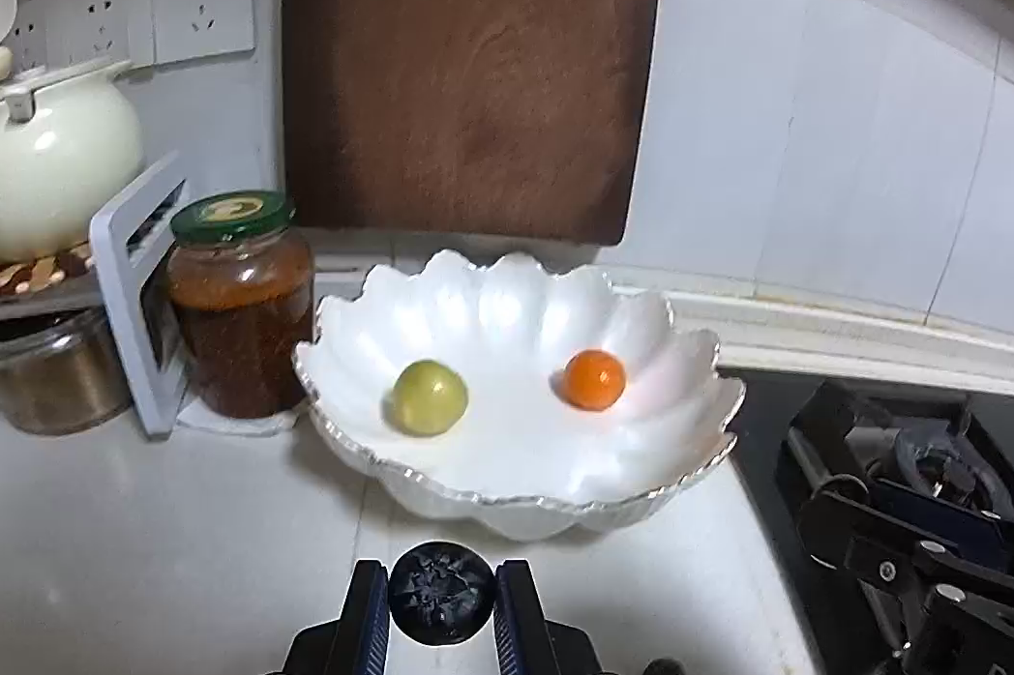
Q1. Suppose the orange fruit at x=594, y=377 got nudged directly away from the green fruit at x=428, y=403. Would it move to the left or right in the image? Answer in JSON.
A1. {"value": "right"}

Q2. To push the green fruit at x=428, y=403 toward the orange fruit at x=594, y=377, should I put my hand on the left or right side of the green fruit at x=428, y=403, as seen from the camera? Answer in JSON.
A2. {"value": "left"}

